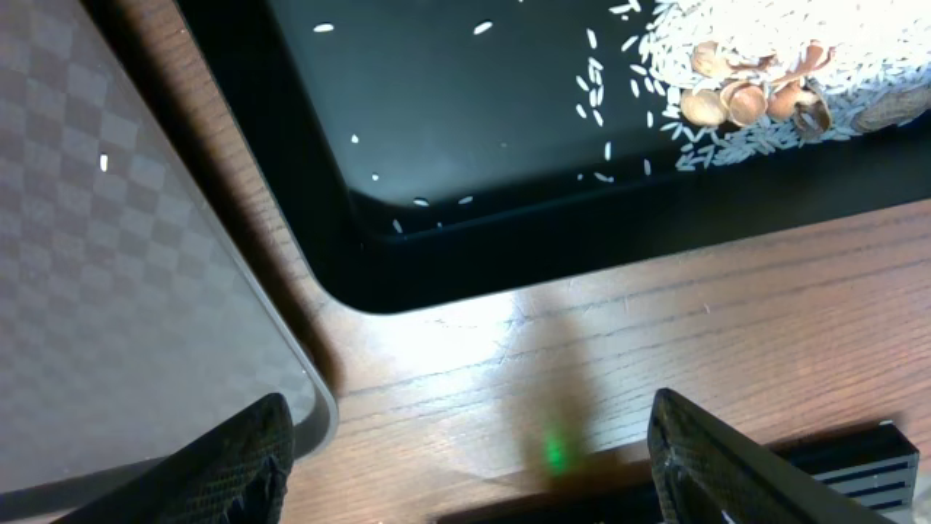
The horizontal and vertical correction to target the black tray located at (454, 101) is 0.3 cm left and 5.2 cm up.
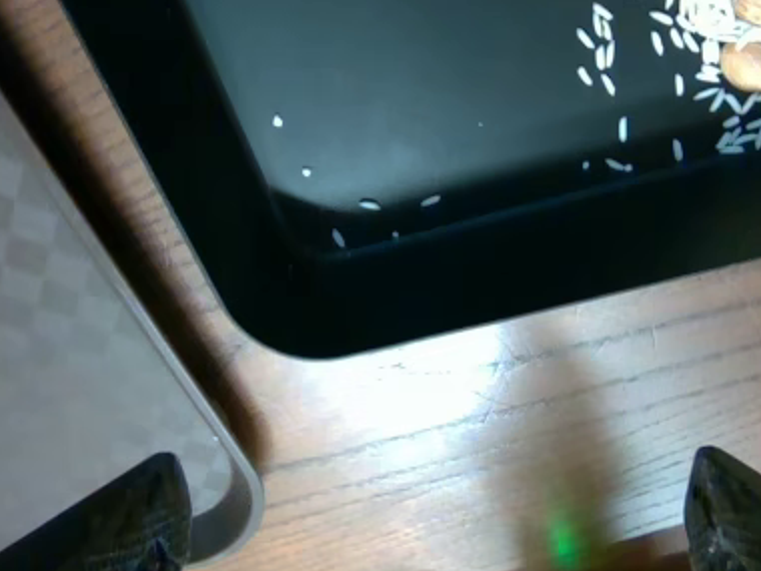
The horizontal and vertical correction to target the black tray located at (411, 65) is 0.4 cm left and 4.8 cm up.
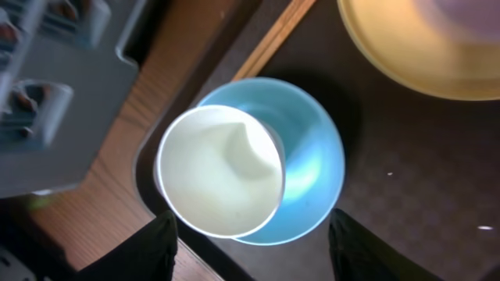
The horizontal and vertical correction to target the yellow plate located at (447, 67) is 14.6 cm right and 4.3 cm up.
